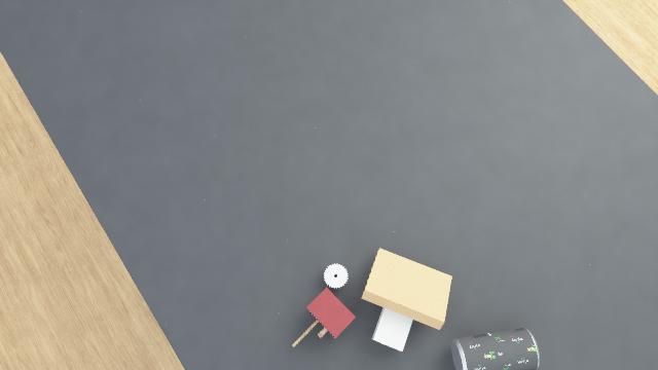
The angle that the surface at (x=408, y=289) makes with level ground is 34 degrees.
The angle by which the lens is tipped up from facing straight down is 17 degrees.
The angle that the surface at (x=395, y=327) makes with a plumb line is 90 degrees.
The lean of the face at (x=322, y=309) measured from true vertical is 90 degrees.
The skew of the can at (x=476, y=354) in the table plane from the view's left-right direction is 9 degrees.
